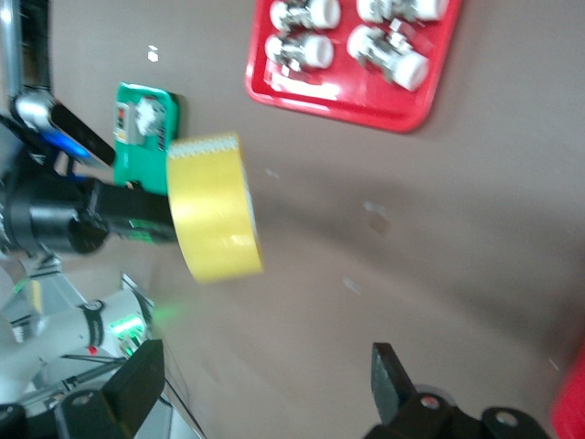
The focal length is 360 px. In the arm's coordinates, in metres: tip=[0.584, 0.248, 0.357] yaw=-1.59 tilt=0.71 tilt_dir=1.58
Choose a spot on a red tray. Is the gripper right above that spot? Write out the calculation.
Red tray: at (345, 91)
Where the gripper would land: (472, 236)
Gap right in the picture: about -0.180 m
Gap up in the picture: about 0.198 m
Picture right, in the arm's axes = (cos(yaw), sin(yaw)) = (cos(-1.59), sin(-1.59)) = (-0.019, -1.000)
Picture up, in the arm's axes = (-sin(yaw), cos(yaw)) = (1.000, -0.019)
Move = gap right * picture right + gap up * picture up = -0.180 * (-0.019, -1.000) + 0.198 * (1.000, -0.019) = (0.201, 0.176) m
Target = tip + move = (0.584, 0.248) + (0.201, 0.176) = (0.785, 0.424) m
Length of the move = sqrt(0.201^2 + 0.176^2) = 0.267 m
Lined up (within 0.02 m)? 0.267 >= 0.02, so no
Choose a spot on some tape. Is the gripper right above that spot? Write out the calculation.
Tape: at (210, 200)
Where the gripper would land: (472, 236)
Gap right in the picture: about -0.092 m
Gap up in the picture: about 0.062 m
Picture right, in the arm's axes = (cos(yaw), sin(yaw)) = (cos(-1.59), sin(-1.59)) = (-0.019, -1.000)
Picture up, in the arm's axes = (-sin(yaw), cos(yaw)) = (1.000, -0.019)
Move = gap right * picture right + gap up * picture up = -0.092 * (-0.019, -1.000) + 0.062 * (1.000, -0.019) = (0.064, 0.091) m
Target = tip + move = (0.584, 0.248) + (0.064, 0.091) = (0.648, 0.339) m
Length of the move = sqrt(0.064^2 + 0.091^2) = 0.111 m
Lined up (within 0.02 m)? 0.111 >= 0.02, so no
